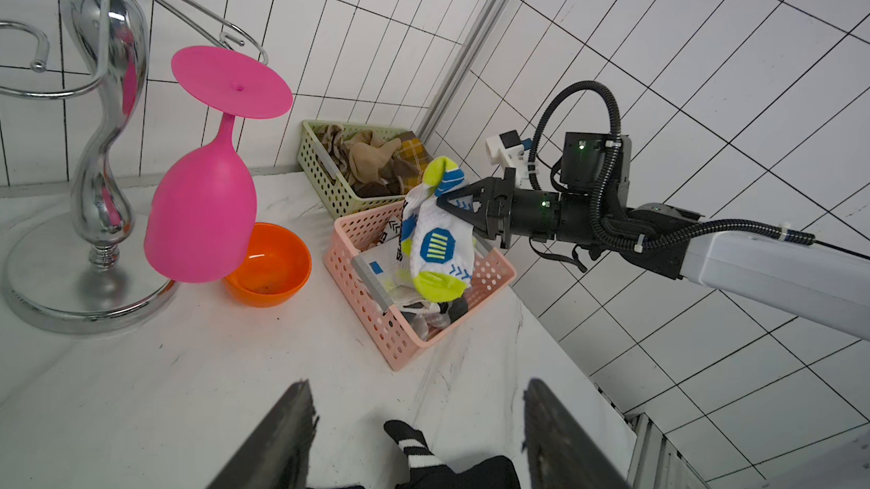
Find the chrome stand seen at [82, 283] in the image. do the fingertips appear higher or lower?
lower
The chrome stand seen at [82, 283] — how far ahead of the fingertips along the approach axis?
215 millimeters
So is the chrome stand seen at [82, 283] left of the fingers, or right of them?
left
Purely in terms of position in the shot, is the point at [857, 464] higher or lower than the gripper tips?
lower
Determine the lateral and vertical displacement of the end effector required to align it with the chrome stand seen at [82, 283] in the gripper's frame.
324 millimeters to the left, 146 millimeters down
